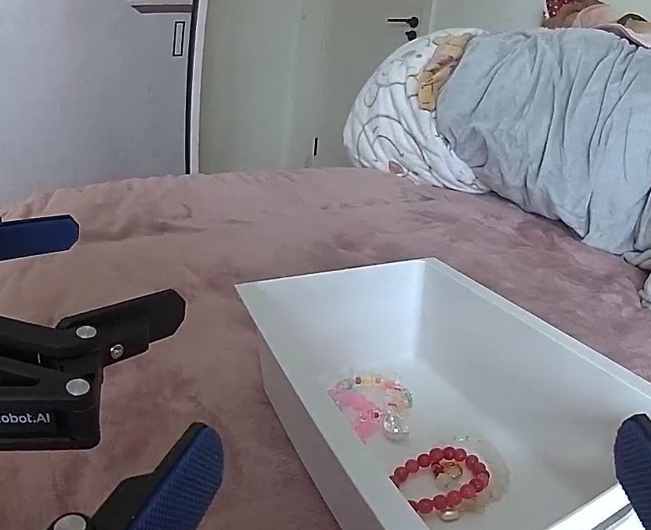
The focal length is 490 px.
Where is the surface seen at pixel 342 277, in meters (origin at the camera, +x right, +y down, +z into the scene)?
(0.014, 0.011, 0.413)

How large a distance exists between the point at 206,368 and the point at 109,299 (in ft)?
0.554

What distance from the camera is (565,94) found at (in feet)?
2.589

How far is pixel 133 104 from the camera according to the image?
1728 mm

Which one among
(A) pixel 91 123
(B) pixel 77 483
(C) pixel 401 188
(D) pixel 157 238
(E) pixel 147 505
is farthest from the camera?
(A) pixel 91 123

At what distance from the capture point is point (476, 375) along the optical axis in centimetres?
37.2

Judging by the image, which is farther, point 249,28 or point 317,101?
point 317,101

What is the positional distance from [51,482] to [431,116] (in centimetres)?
90.9

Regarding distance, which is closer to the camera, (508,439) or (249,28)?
(508,439)

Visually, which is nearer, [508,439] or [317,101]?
[508,439]

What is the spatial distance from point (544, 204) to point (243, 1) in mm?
2095

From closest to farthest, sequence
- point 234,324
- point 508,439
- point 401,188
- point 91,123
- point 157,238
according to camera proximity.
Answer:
point 508,439 → point 234,324 → point 157,238 → point 401,188 → point 91,123

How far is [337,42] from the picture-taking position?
2.485 metres

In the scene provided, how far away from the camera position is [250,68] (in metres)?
2.466

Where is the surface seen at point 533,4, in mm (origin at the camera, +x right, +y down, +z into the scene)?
(681, -926, 1410)

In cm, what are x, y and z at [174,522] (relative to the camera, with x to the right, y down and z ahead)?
(-3.3, 5.1, 8.7)

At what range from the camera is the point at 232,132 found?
2576 millimetres

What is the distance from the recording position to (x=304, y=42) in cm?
256.1

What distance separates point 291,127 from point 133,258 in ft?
7.520

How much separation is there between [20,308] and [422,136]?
0.808 m

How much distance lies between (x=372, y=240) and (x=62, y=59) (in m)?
1.513

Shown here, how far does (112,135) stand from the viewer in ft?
5.667

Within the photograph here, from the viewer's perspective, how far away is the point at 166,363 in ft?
1.401
